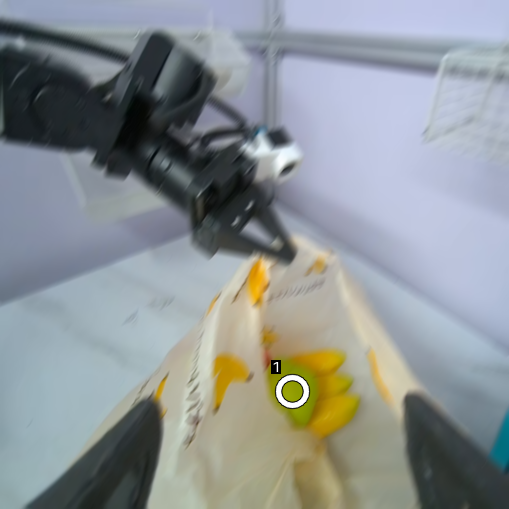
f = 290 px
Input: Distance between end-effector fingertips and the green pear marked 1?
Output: The distance separating the green pear marked 1 from the fingertips is 25.0 centimeters.
